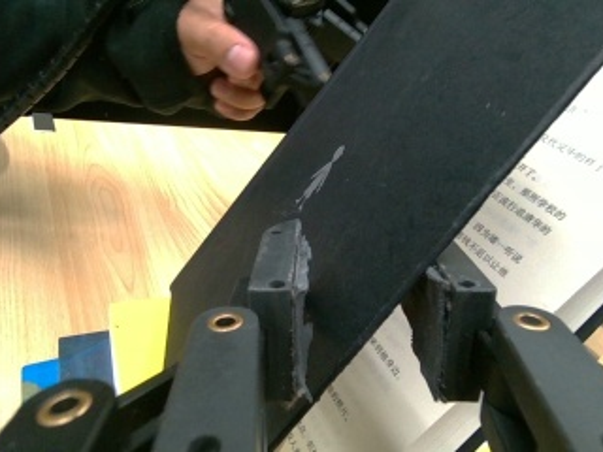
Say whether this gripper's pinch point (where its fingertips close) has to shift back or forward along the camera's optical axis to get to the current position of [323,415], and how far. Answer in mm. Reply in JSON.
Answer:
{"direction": "forward", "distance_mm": 112}

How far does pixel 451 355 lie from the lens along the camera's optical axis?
7.3 centimetres

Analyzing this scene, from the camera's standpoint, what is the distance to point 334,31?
265 mm

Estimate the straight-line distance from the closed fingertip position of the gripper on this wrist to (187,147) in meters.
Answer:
0.47

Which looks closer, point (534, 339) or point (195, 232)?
point (534, 339)

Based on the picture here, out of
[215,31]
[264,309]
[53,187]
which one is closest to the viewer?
[264,309]

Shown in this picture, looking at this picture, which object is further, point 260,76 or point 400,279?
point 260,76

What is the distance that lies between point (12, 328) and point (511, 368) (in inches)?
11.85

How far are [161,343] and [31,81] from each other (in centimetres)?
19.9

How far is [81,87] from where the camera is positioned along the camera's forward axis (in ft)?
0.97

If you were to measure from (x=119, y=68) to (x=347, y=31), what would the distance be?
0.15 metres

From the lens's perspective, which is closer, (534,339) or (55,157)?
(534,339)

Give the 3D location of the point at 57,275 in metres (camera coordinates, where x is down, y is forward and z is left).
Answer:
(0.037, 0.311, 0.181)

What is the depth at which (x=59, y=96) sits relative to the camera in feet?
1.00

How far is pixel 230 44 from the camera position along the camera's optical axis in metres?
0.23

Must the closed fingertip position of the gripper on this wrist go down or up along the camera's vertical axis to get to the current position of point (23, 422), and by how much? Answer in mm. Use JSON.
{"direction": "down", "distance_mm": 18}

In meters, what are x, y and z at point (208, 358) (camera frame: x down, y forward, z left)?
(0.020, 0.061, 0.014)

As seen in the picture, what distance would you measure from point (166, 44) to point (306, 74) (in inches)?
4.17

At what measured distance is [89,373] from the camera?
203 mm

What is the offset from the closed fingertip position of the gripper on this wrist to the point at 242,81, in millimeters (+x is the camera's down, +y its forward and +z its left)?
(-99, 151, 51)

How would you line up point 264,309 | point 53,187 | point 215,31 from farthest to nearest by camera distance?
point 53,187
point 215,31
point 264,309

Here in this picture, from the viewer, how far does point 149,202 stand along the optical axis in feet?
1.38

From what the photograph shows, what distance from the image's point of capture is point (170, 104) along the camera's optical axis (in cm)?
29.2

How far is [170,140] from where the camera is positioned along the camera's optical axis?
21.58 inches

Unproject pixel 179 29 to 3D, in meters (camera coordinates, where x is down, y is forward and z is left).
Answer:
(-0.121, 0.254, 0.074)

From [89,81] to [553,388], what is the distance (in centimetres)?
32.5

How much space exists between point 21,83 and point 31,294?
0.469 feet
